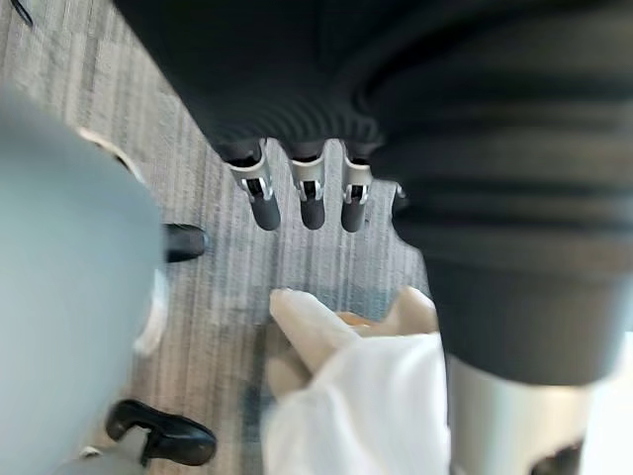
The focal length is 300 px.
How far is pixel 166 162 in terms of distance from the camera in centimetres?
53.2

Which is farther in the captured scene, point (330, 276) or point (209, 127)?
point (330, 276)

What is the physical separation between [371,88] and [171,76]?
47 mm

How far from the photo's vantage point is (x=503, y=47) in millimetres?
43

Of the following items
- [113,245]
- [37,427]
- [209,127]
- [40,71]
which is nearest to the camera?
[209,127]

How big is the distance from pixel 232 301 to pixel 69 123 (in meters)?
0.40

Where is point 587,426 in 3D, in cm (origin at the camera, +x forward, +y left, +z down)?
(6.2, -5.5, 3.7)

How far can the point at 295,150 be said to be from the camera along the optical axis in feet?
0.41

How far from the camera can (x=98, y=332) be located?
151mm

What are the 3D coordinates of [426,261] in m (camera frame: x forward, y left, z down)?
(0.069, -0.023, 0.003)

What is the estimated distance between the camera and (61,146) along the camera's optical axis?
0.14 m

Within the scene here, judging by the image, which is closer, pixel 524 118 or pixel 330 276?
pixel 524 118

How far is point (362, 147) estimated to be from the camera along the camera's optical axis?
4.54 inches

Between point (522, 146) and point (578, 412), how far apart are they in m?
0.06

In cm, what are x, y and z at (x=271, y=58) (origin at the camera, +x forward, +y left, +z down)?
(6.1, 1.1, -3.8)

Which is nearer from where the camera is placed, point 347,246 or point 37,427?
point 37,427

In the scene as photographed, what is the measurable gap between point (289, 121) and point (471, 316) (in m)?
0.07

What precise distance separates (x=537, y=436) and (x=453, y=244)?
4.6 centimetres

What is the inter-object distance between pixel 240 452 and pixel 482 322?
0.69 meters

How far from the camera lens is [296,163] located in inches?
5.47

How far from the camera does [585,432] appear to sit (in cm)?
6.2

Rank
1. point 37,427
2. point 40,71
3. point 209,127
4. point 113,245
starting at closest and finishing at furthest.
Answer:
point 209,127 → point 37,427 → point 113,245 → point 40,71

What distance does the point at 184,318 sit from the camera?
55.3 centimetres
